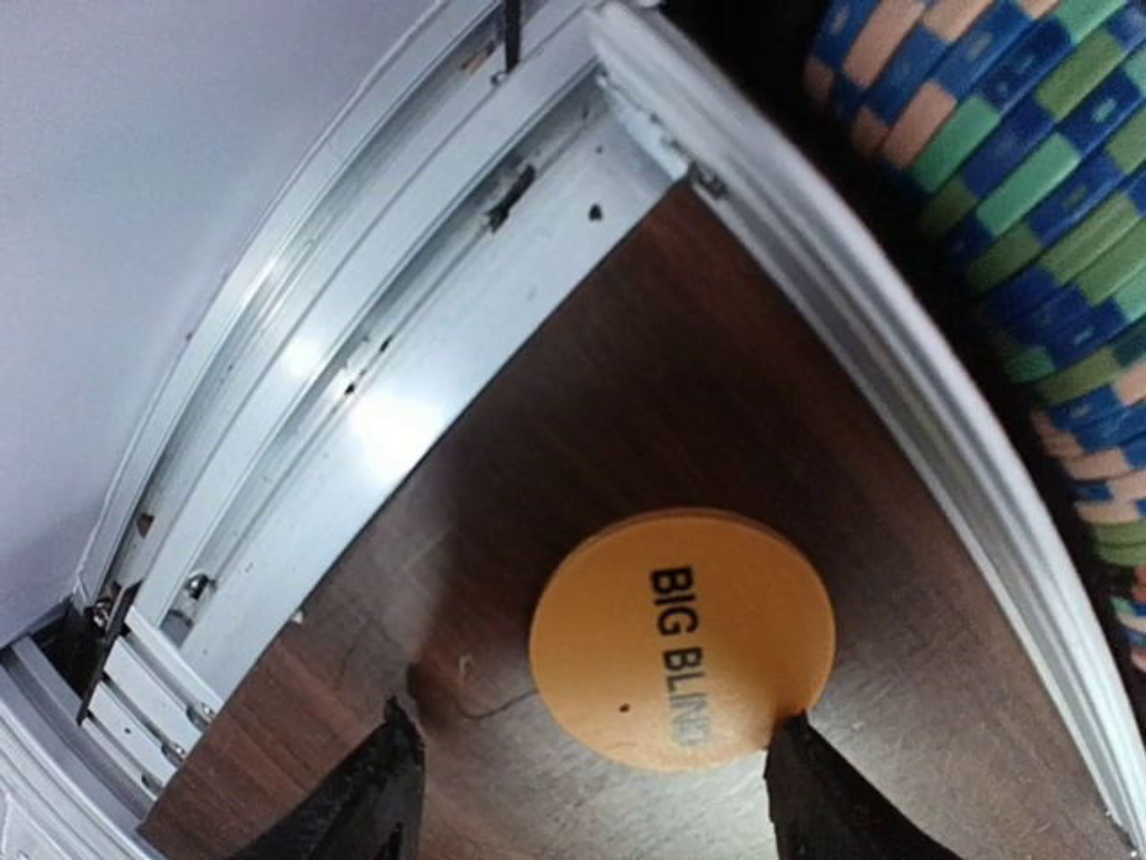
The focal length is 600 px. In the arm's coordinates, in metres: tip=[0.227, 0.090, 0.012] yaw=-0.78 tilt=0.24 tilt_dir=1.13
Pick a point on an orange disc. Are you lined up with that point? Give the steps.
Orange disc: at (683, 636)
Going straight down, the gripper lands at: (595, 755)
Gap right in the image ≈ 0.014 m
Gap up in the image ≈ 0.025 m
Image right, in the arm's axes = (cos(yaw), sin(yaw)) = (cos(-0.78), sin(-0.78)) = (0.711, -0.703)
Image up, in the arm's axes = (-sin(yaw), cos(yaw)) = (0.703, 0.711)
Move = gap right * image right + gap up * image up = 0.014 * (0.711, -0.703) + 0.025 * (0.703, 0.711) = (0.028, 0.008) m
New position = tip + move = (0.227, 0.090) + (0.028, 0.008) = (0.255, 0.098) m
Distance to move = sqrt(0.028^2 + 0.008^2) = 0.029 m
Lined up (within 0.02 m)? 0.029 >= 0.02, so no
